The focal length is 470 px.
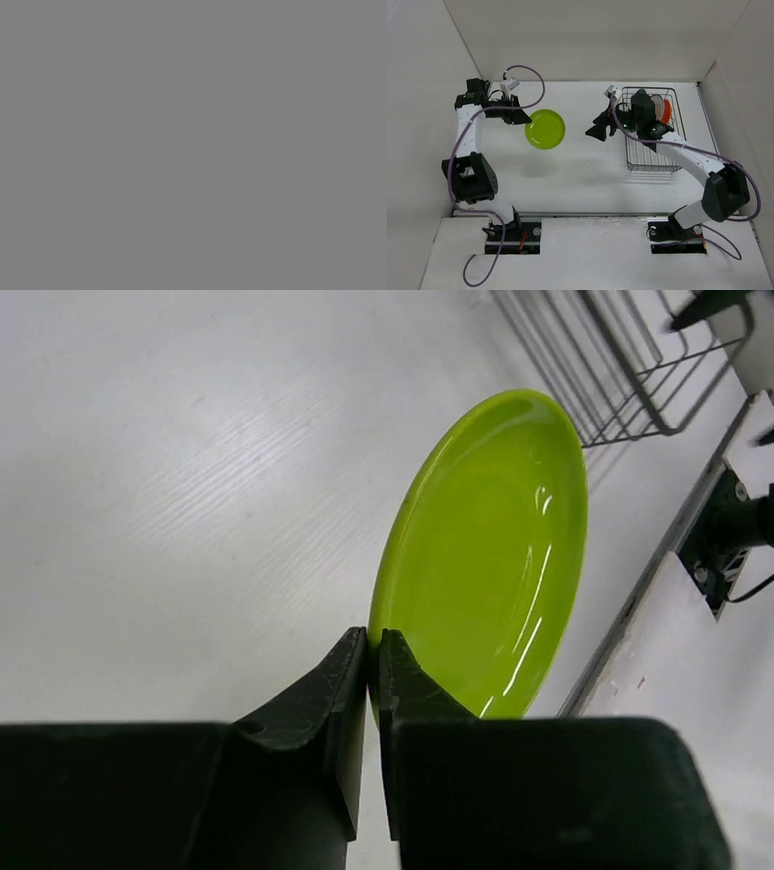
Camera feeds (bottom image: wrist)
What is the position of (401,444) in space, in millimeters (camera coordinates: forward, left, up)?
(414, -9, 125)

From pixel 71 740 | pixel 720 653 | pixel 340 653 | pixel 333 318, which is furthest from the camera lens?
pixel 720 653

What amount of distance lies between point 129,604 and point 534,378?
0.447m

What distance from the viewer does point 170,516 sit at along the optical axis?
320 mm

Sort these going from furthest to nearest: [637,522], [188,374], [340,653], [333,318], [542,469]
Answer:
1. [637,522]
2. [333,318]
3. [188,374]
4. [542,469]
5. [340,653]

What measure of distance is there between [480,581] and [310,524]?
0.666 ft

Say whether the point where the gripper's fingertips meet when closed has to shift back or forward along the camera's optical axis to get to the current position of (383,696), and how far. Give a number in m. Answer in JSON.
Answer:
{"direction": "back", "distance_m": 0.058}

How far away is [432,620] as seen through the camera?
182 millimetres

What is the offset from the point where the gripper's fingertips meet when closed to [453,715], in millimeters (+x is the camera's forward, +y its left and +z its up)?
(-70, -16, -6)

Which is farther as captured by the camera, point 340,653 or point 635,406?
point 635,406

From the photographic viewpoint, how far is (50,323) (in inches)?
11.70

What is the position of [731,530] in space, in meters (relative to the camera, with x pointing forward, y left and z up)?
(0.611, -0.444, 0.074)

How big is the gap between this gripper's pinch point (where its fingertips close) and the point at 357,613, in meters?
0.231

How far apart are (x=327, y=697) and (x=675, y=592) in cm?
61.4

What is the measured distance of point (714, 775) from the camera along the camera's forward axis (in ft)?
1.936

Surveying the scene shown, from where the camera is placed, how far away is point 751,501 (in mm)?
598

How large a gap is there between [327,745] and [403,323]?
1.461 ft

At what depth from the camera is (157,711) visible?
1.005ft

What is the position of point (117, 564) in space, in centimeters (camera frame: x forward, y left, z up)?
(30.3, 17.6, 1.5)

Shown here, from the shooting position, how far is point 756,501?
59.2 centimetres

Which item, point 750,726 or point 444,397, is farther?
point 750,726

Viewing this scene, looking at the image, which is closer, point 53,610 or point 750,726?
point 53,610

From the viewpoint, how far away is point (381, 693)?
0.093 meters

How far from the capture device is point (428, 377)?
0.436m

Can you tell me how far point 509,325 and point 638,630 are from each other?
0.367m

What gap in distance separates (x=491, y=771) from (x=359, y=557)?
0.357m

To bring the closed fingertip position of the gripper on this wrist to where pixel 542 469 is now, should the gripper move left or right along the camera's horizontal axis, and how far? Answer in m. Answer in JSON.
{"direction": "right", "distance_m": 0.069}
